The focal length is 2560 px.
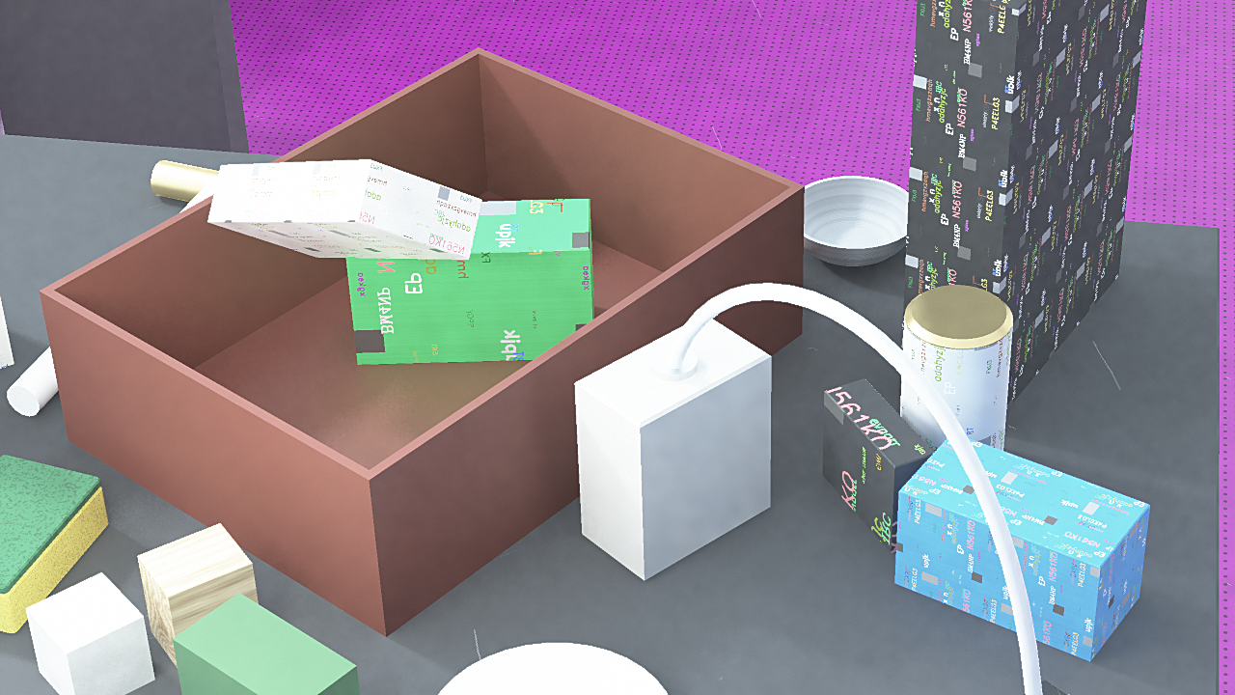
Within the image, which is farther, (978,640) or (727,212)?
(727,212)

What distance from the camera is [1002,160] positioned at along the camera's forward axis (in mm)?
1550

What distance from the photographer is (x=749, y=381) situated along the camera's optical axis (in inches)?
60.57

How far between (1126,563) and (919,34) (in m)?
0.34

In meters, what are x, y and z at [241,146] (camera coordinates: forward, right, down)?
(3.210, -0.471, -0.252)

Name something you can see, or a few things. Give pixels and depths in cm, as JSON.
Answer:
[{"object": "sponge", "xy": [42, 531], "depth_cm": 155.5}, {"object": "can", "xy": [959, 361], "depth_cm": 155.0}]

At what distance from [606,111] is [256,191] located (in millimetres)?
274

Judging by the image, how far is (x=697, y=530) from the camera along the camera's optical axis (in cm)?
157.0

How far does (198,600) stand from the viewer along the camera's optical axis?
58.39 inches

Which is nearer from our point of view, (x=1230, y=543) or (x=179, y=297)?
(x=179, y=297)

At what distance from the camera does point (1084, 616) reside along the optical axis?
1473 millimetres

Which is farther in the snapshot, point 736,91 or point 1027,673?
point 736,91

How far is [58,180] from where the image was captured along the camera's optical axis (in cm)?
195.4

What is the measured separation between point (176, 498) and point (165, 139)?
1620 millimetres

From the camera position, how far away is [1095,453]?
5.407 feet

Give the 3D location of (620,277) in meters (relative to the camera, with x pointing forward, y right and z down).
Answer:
(1.821, 0.002, -0.050)

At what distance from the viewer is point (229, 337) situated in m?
1.76

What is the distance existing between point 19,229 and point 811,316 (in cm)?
59.5
